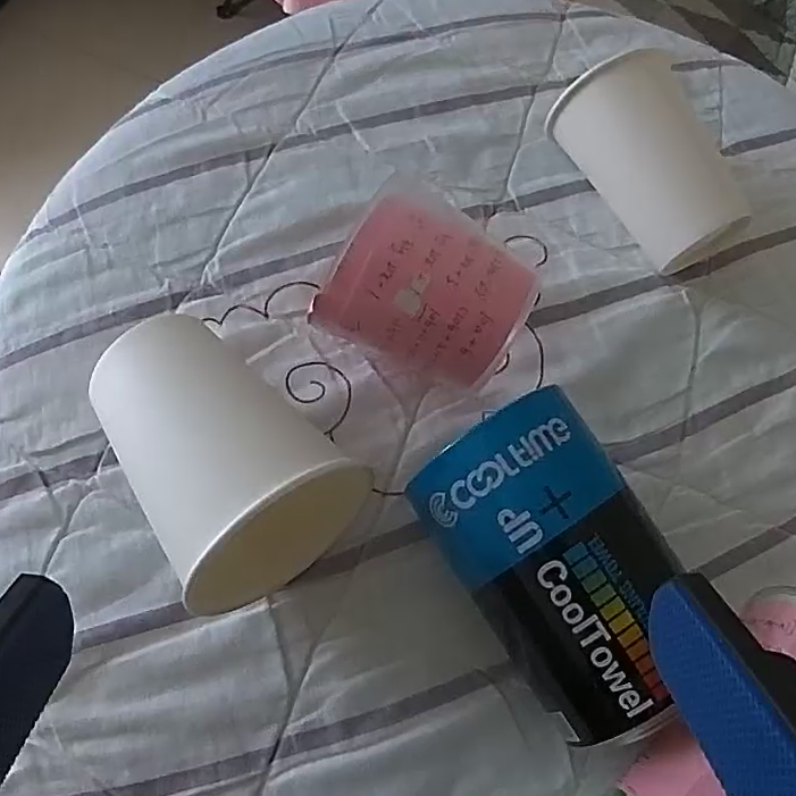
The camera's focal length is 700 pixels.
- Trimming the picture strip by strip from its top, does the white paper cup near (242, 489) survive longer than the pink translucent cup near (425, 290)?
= yes
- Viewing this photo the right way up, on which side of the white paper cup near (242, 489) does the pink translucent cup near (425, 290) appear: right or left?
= right
